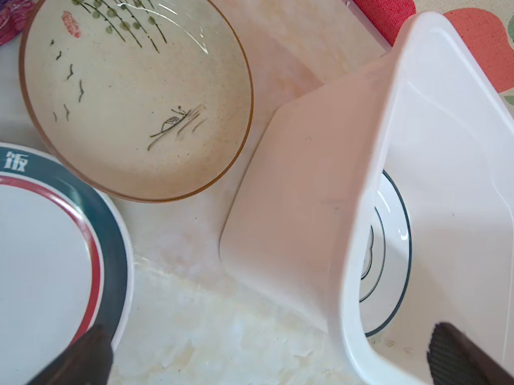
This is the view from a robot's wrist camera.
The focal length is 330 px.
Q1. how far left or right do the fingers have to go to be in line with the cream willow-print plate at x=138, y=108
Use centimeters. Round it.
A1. Left 11 cm.

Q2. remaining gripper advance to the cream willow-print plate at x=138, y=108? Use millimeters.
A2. 199 mm.

